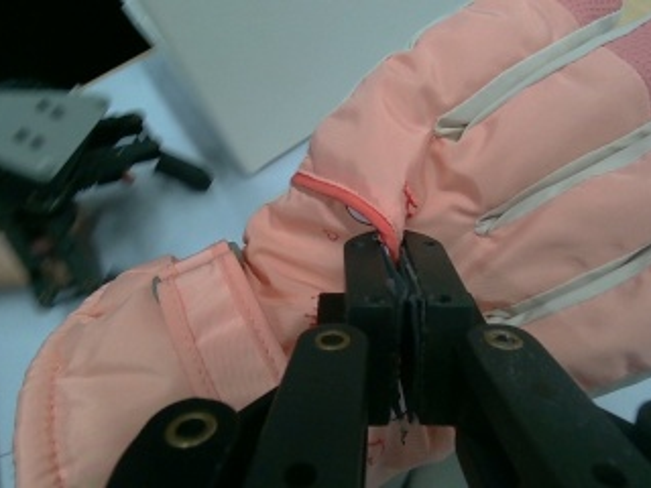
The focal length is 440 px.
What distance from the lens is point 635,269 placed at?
94 mm

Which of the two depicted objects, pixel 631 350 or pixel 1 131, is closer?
pixel 631 350

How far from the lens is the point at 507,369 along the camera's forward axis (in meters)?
0.062

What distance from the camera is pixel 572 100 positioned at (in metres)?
0.104

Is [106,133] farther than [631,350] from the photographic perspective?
Yes

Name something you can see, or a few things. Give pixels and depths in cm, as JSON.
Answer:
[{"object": "pink glove", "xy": [531, 153], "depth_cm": 10.5}]

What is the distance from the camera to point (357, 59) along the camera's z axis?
1.074 ft

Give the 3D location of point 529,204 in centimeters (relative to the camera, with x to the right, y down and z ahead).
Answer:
(5.1, -1.0, 10.7)

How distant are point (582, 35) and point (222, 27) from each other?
212 mm

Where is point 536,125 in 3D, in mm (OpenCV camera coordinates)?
(52, -29, 105)

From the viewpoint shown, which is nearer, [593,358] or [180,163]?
[593,358]

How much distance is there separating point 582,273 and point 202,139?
337 millimetres

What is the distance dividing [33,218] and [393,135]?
246 mm

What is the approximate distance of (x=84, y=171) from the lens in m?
0.285

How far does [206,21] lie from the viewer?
258 mm

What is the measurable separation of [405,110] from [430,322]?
0.061 m

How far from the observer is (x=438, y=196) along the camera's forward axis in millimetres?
112

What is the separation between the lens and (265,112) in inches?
12.39
